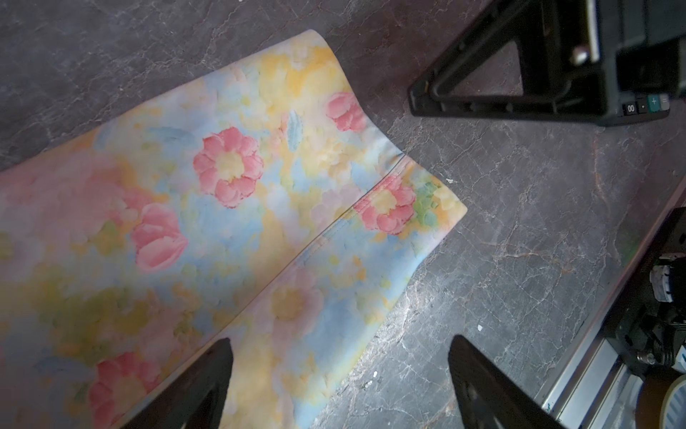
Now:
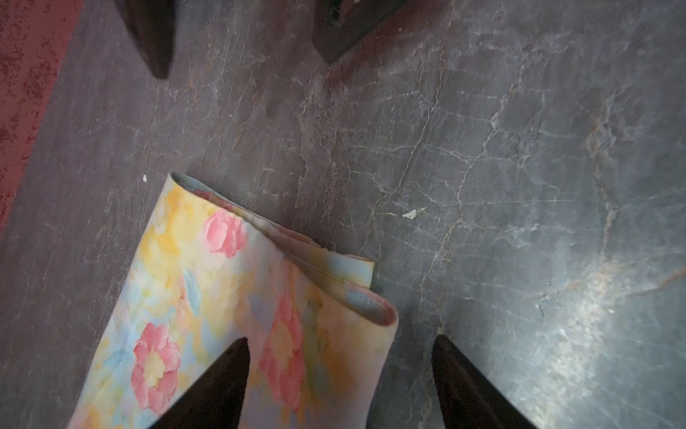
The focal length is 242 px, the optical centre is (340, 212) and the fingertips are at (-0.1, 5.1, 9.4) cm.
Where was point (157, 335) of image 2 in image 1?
[243, 142]
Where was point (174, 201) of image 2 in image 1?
[322, 57]
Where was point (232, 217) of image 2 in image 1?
[357, 105]
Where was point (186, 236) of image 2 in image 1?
[314, 89]
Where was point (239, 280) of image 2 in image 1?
[344, 149]
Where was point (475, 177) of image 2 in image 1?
[482, 182]
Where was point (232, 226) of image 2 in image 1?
[353, 111]
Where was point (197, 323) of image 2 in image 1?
[291, 156]
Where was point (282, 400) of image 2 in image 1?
[377, 229]
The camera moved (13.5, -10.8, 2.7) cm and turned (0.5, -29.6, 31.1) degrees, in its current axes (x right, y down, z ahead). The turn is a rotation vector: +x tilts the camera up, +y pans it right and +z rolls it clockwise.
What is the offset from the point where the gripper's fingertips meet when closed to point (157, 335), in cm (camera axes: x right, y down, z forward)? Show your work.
Same point in image 1: (243, 142)
Lens distortion: small
Corrected for the turn = (243, 142) rotated by (-0.5, 29.6, -31.1) degrees = (348, 173)
Shift in x = 348 − 157 = 191 px
Pixels from centre = 348 − 340 = 8 px
Depth = (focal length × move right − pixels from centre × move ahead) ÷ shift = (242 × 13.5 − 8 × 2.7) ÷ 191 = (3267 − 21.6) ÷ 191 = 3245.4 ÷ 191 = 17.0 cm
Right of the camera ≈ -12.9 cm
Down from the camera ≈ 8.1 cm
From the fingertips = (right, down, depth) − fingertips = (-12.9, 8.1, 17.0) − (-0.1, 5.1, 9.4) = (-12.8, 3.0, 7.6) cm
Between the fingers? no
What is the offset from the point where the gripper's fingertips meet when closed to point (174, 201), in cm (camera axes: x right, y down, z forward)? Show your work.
Same point in image 1: (322, 57)
Lens distortion: small
Corrected for the turn = (322, 57) rotated by (-0.5, 29.6, -31.1) degrees = (365, 57)
Shift in x = 365 − 174 = 191 px
Pixels from centre = 365 − 340 = 25 px
Depth = (focal length × move right − pixels from centre × move ahead) ÷ shift = (242 × 13.5 − 25 × 2.7) ÷ 191 = (3267 − 67.5) ÷ 191 = 3199.5 ÷ 191 = 16.8 cm
Right of the camera = (x − centre x) × depth ÷ focal length = (174 − 340) × 16.8 ÷ 242 = -11.5 cm
Down from the camera = (y − centre y) × depth ÷ focal length = (201 − 212) × 16.8 ÷ 242 = -0.8 cm
From the fingertips = (right, down, depth) − fingertips = (-11.5, -0.8, 16.8) − (-0.1, 5.1, 9.4) = (-11.4, -5.9, 7.4) cm
Between the fingers? no
